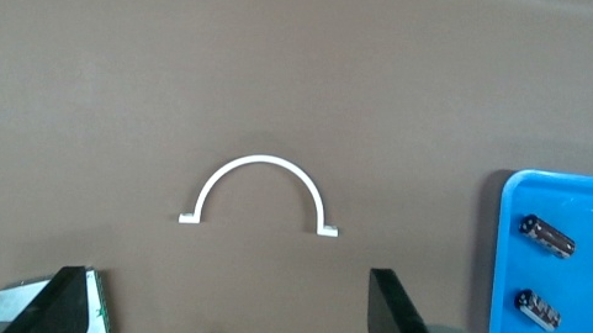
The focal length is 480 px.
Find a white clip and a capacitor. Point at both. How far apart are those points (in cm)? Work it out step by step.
White clip: at (186, 218), depth ≈ 59.0 cm
Capacitor: at (548, 237), depth ≈ 59.9 cm
Offset across the image ≈ 45.5 cm
Depth offset = 59.9 − 59.0 = 0.9 cm
Straight-line distance = √(offset across the image² + depth offset²) = √(45.5² + 0.9²) = 45.5 cm
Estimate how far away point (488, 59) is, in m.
0.64
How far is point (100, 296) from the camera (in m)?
0.57
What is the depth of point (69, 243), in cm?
60.6
